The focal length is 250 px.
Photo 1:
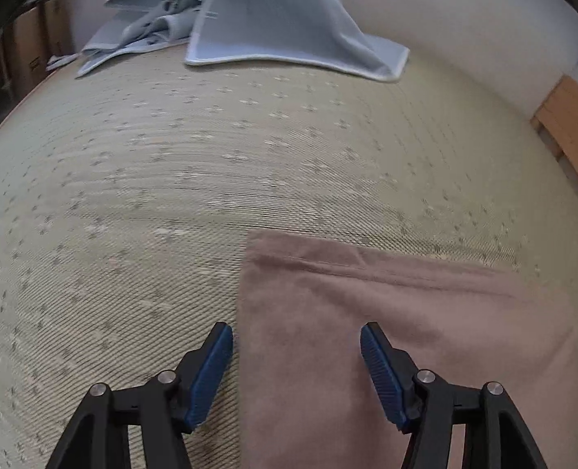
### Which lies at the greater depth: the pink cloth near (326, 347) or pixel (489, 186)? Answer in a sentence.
The farther one is pixel (489, 186).

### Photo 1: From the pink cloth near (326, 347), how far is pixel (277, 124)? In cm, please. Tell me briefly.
Roughly 17.8 centimetres in a straight line.

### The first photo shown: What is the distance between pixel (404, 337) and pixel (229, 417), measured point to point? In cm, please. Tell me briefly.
About 10.6 centimetres apart.

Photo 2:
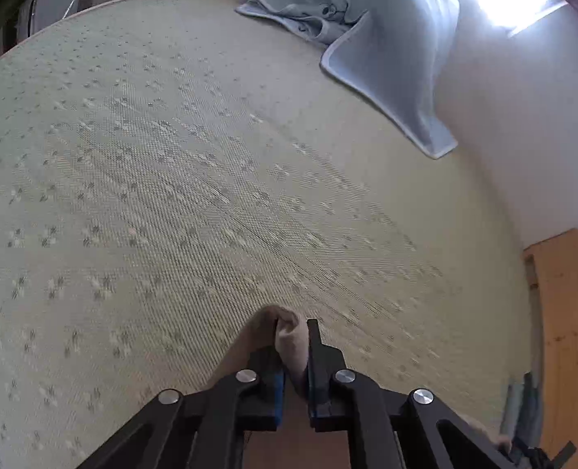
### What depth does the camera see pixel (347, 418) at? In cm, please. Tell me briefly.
Somewhere near 5.5 centimetres.

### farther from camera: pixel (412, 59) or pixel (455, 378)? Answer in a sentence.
It would be pixel (412, 59).

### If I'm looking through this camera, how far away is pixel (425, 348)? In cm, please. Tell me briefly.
About 23.6 centimetres.

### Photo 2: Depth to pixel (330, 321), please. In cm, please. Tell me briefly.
About 19.2 centimetres.

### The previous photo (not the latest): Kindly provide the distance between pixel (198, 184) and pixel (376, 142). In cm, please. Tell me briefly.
Straight line: 16.1 centimetres.

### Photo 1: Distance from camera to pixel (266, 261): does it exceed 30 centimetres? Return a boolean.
False

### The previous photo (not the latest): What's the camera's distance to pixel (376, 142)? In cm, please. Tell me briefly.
Around 21.4 centimetres.

